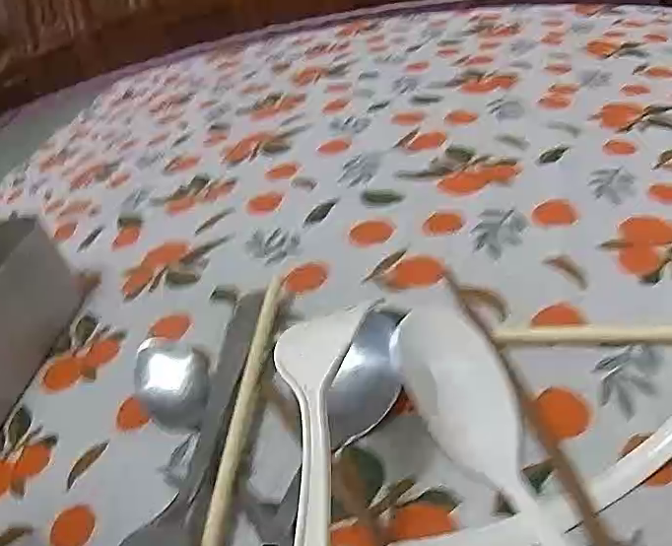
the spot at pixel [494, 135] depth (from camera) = 34.9 cm
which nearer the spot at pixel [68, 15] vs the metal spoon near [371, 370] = the metal spoon near [371, 370]
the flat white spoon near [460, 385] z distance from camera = 18.9 cm
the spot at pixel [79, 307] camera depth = 31.9 cm
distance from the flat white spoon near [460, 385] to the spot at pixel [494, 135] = 20.7 cm
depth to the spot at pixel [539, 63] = 43.4 cm
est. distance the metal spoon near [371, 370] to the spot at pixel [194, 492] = 7.1 cm
